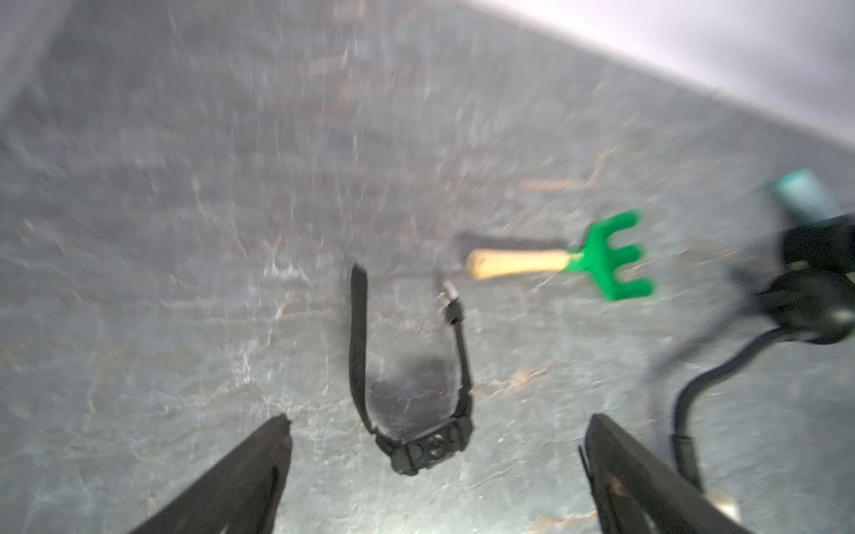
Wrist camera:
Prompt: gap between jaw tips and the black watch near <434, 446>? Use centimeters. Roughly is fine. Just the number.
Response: 11

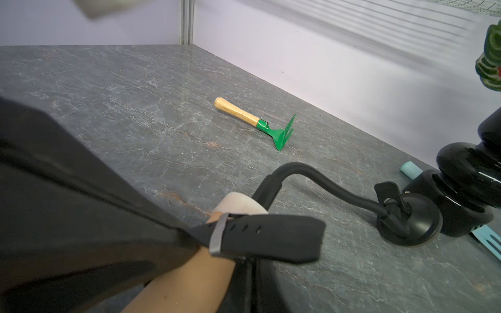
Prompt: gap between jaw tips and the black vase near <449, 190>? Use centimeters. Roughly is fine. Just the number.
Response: 34

